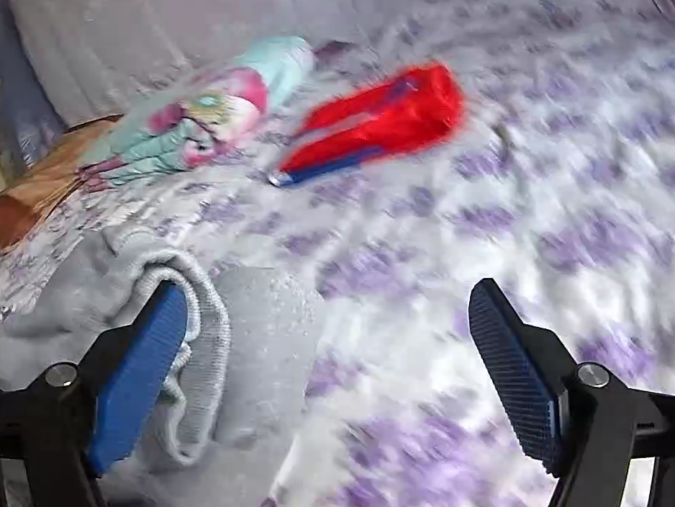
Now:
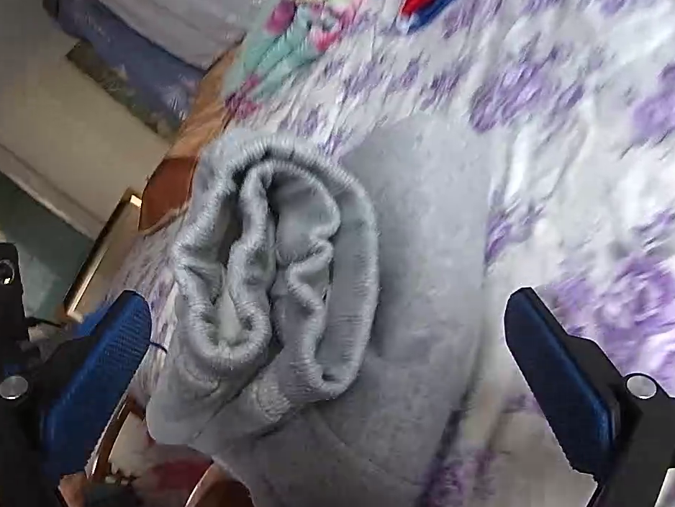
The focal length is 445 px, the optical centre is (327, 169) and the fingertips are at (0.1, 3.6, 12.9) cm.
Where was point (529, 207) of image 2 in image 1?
[357, 365]
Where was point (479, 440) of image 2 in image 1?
out of view
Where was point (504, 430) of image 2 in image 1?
out of view
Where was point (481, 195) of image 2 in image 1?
[312, 344]
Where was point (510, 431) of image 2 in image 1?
out of view
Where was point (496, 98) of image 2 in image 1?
[343, 273]
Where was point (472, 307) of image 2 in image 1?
[292, 423]
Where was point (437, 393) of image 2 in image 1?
[255, 480]
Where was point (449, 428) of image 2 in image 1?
out of view
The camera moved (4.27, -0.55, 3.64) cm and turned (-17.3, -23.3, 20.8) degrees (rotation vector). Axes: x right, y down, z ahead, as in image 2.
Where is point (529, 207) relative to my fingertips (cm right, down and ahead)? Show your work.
In image 1: (357, 365)
Lens distortion: too large to triangulate
Estimated depth ≈ 17.4 cm
Right of the camera ≈ 8.5 cm
Down from the camera ≈ 1.6 cm
Offset = (right, down, depth) − fingertips = (8.5, 1.6, 17.4) − (0.1, 3.6, 12.9) = (8.4, -2.0, 4.5) cm
Is that point where the fingertips would close? no
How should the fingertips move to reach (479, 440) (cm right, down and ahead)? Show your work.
In image 1: out of view, so can't triangulate
Estimated depth ≈ 11.7 cm
Right of the camera ≈ 4.9 cm
Down from the camera ≈ 8.7 cm
Offset = (right, down, depth) − fingertips = (4.9, 8.7, 11.7) − (0.1, 3.6, 12.9) = (4.8, 5.1, -1.2) cm
Is that point where the fingertips would close? no
